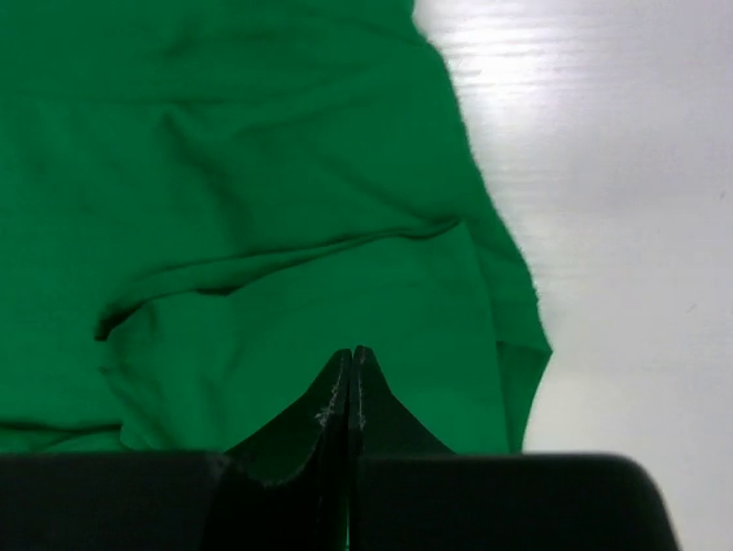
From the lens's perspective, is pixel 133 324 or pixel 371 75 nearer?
pixel 371 75

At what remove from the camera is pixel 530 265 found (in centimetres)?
21.6

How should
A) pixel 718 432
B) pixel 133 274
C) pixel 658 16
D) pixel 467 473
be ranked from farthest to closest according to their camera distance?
pixel 718 432 > pixel 133 274 > pixel 658 16 > pixel 467 473

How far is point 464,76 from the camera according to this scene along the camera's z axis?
0.190m

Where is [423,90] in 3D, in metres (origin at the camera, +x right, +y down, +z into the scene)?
(0.020, -0.066, 0.187)

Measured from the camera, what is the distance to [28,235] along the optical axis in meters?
0.211

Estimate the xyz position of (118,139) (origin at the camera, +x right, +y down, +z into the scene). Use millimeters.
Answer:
(-94, -51, 197)

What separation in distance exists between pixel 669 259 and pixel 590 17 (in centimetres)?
10.2

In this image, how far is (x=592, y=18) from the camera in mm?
182

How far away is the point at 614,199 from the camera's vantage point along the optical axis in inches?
8.08

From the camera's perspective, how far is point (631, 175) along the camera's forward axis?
202 mm

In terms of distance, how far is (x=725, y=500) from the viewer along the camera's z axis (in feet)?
0.858

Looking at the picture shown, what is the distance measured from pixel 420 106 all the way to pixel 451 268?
0.063 meters

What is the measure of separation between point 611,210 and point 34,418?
0.279 meters

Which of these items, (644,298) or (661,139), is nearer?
(661,139)

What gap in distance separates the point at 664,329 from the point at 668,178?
0.224 ft

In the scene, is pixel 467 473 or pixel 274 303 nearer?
pixel 467 473

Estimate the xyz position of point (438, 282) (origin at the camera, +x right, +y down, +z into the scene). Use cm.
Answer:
(3.0, 0.3, 21.0)

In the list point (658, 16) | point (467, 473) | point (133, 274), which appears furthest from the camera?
point (133, 274)

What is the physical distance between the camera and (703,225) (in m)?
0.209

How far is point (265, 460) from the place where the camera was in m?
0.072

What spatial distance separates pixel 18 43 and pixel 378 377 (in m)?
0.178

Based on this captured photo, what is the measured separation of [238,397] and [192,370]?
24mm
